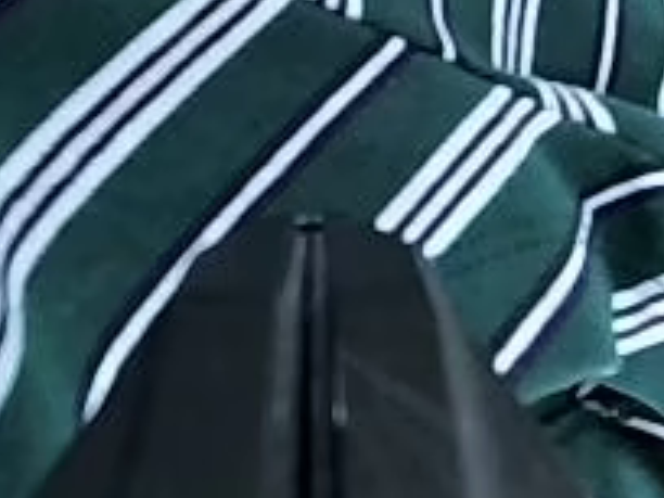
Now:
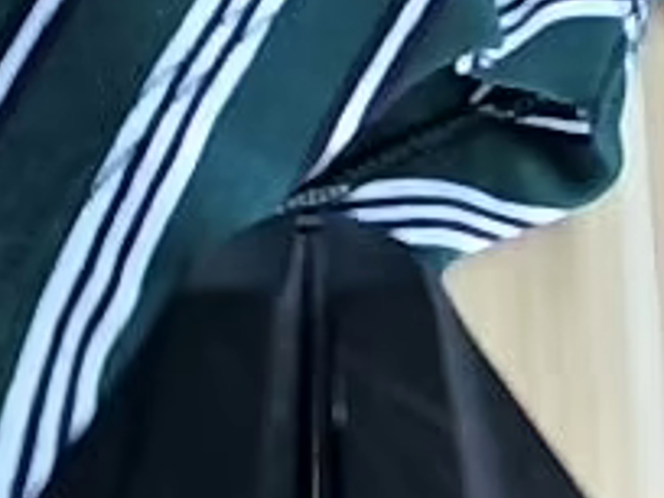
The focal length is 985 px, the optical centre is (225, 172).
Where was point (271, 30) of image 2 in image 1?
out of view
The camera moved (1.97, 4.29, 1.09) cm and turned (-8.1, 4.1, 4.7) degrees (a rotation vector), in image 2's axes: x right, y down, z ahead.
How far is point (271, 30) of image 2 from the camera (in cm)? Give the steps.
In image 1: out of view, so can't triangulate
Depth: about 11.2 cm
